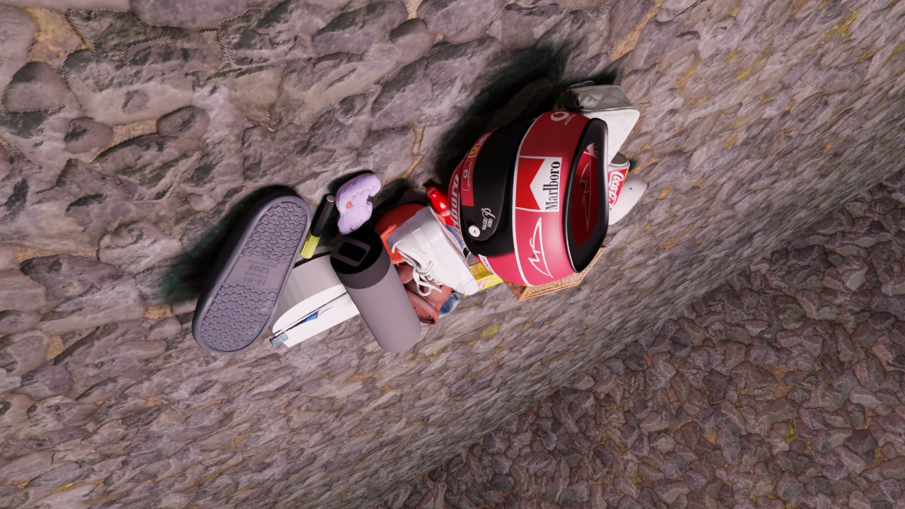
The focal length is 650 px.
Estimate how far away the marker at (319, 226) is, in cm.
94.5
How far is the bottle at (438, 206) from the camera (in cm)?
105.0
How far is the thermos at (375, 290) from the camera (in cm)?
102.9
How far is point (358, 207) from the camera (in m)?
0.911
